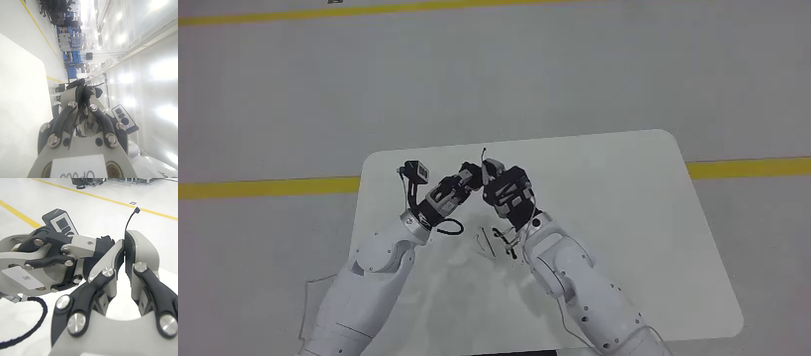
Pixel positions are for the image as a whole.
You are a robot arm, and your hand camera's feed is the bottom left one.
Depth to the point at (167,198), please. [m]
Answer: about 2.11 meters
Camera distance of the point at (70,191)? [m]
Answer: about 3.10 meters
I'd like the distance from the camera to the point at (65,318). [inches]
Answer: about 3 inches
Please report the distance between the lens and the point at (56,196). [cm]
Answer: about 299 centimeters
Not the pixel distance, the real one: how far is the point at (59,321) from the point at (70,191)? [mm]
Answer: about 3675 millimeters
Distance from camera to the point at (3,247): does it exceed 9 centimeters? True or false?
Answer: true
